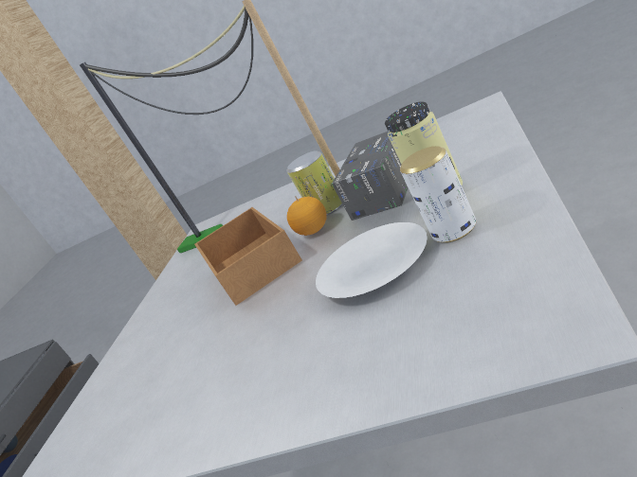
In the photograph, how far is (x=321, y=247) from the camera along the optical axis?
0.980 meters

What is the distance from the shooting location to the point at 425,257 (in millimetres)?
786

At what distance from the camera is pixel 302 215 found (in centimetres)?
100.7

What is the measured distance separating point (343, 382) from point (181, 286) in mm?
592

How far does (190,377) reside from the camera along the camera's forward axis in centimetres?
82.4

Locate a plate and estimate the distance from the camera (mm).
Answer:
[371, 259], 848 mm

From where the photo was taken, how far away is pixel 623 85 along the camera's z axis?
7.874ft

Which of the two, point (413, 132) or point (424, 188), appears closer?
point (424, 188)

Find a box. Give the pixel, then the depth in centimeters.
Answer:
(371, 178), 95.4 centimeters

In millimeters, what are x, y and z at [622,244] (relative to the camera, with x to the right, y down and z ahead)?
(836, 17, 1559)

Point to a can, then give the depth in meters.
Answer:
(438, 194), 0.750 meters

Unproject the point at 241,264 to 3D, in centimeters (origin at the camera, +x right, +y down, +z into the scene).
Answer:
(-12.7, 4.3, 93.6)

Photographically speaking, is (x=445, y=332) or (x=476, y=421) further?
(x=445, y=332)

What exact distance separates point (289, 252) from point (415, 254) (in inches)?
10.16

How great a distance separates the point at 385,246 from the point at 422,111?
0.209 meters

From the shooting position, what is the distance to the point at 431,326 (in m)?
0.652

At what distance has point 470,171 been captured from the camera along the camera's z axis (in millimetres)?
947

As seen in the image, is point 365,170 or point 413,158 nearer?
point 413,158

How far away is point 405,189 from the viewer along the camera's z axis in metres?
0.998

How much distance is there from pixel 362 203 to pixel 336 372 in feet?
1.280
